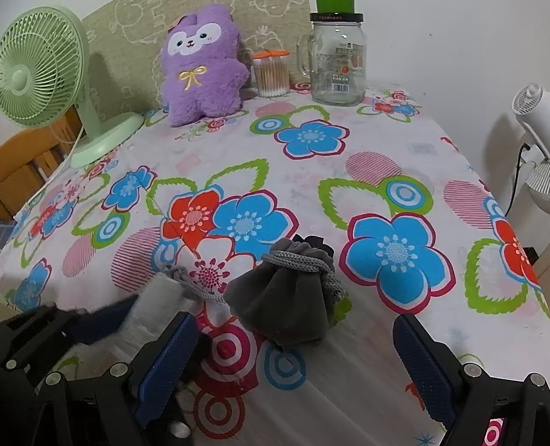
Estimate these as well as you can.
Determine whether the spot at [208, 202] or the spot at [514, 309] is closer to the camera.
Answer: the spot at [514, 309]
Range to the spot at [503, 307] (m)?
Answer: roughly 0.119m
Checking: how far is the spot at [335, 84] from my camera right now (m)?
Answer: roughly 0.322m
Which of these is closer to the viewer: the spot at [465, 345] or the spot at [286, 52]?
Answer: the spot at [465, 345]
